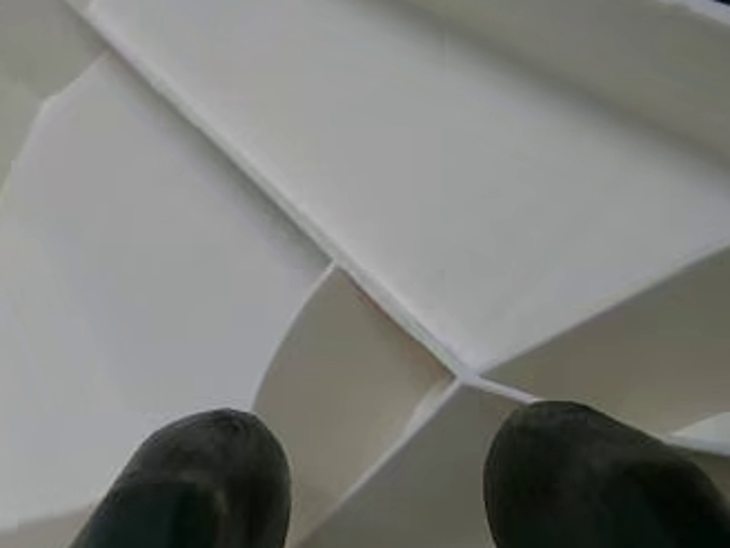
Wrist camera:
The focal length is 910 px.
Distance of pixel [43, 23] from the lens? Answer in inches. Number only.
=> 9.7
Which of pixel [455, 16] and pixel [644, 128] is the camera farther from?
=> pixel [455, 16]
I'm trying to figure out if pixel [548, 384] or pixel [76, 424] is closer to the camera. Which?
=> pixel [548, 384]
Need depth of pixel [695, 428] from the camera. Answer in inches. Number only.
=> 4.3
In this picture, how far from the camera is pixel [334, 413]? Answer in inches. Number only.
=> 5.3
